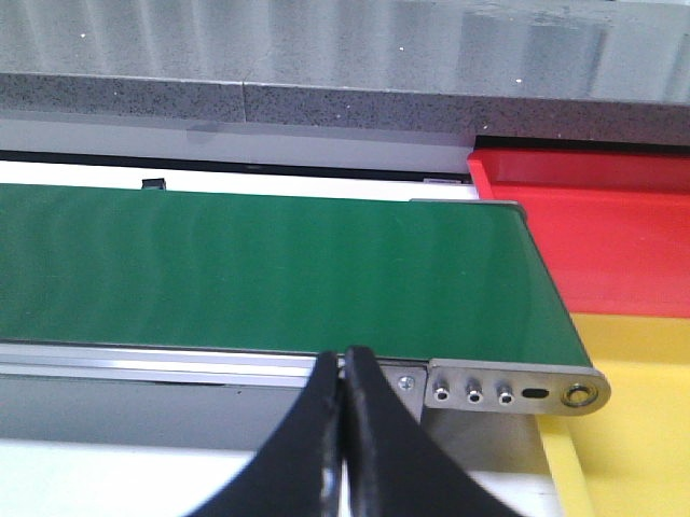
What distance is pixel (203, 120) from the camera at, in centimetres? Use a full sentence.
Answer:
The depth of pixel (203, 120) is 51.6 centimetres.
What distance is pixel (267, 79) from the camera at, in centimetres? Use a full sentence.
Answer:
The depth of pixel (267, 79) is 50.5 centimetres.
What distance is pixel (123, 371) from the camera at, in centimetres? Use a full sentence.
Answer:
The depth of pixel (123, 371) is 24.9 centimetres.
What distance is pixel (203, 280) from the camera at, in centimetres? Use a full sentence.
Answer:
The depth of pixel (203, 280) is 28.7 centimetres.
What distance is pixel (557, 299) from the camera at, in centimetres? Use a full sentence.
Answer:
The depth of pixel (557, 299) is 28.0 centimetres.
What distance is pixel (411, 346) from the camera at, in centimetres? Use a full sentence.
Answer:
The depth of pixel (411, 346) is 24.8 centimetres.
